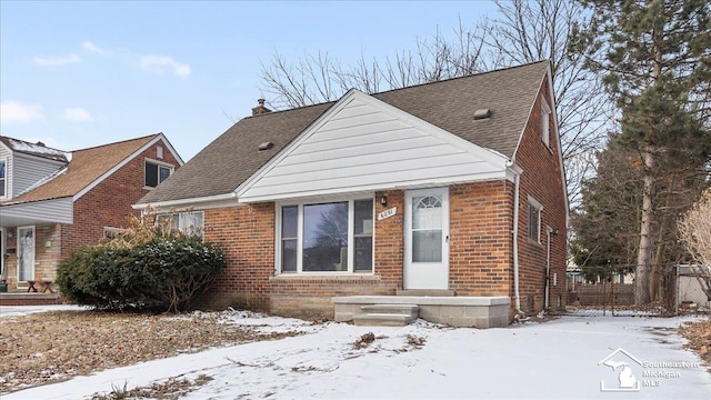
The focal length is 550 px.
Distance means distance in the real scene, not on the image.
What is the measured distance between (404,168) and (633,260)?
19941 mm

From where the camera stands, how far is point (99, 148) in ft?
75.9

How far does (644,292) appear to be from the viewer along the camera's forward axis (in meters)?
18.0

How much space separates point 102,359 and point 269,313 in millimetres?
5178

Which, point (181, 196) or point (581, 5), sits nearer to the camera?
point (181, 196)

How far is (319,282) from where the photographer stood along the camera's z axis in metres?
11.0

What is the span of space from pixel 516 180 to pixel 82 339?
740 centimetres

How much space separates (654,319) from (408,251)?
5368mm

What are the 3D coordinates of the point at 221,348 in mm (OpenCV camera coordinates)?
(-1750, 1939, 7137)

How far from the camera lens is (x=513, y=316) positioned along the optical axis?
938 centimetres

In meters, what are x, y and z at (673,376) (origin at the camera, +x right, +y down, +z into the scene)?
(2.89, 1.60, 4.95)

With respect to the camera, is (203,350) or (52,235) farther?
(52,235)

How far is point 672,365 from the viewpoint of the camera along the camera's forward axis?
5.42m

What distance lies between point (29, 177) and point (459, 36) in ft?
62.8

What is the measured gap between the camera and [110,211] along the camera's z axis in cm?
2030

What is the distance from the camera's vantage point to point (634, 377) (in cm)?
493

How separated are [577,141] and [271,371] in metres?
19.9

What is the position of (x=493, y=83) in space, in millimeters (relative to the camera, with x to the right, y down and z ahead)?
(3118, -2617, 12305)

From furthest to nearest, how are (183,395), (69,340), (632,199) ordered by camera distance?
1. (632,199)
2. (69,340)
3. (183,395)

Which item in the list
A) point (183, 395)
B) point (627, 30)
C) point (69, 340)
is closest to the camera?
point (183, 395)

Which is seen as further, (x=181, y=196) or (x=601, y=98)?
(x=601, y=98)

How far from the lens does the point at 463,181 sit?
9367 mm

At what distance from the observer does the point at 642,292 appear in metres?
18.0
